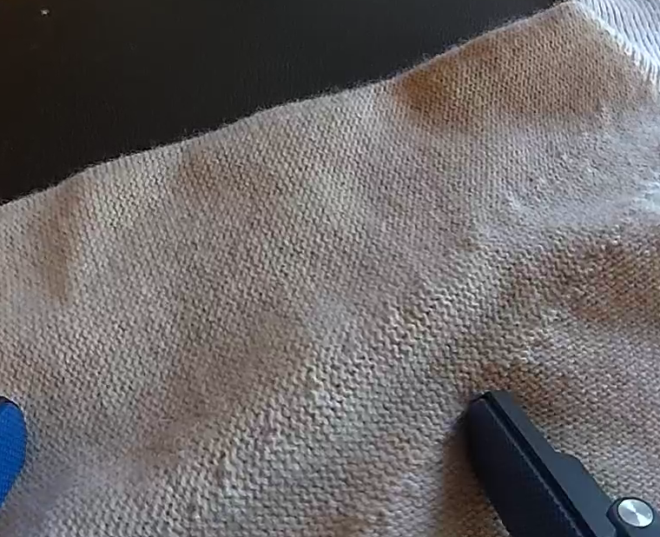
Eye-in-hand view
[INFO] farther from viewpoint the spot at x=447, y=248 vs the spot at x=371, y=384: The spot at x=447, y=248
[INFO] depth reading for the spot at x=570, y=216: 137 mm
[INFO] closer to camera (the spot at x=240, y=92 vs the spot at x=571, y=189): The spot at x=571, y=189
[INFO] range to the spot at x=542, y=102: 159 mm
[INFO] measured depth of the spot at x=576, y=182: 145 mm
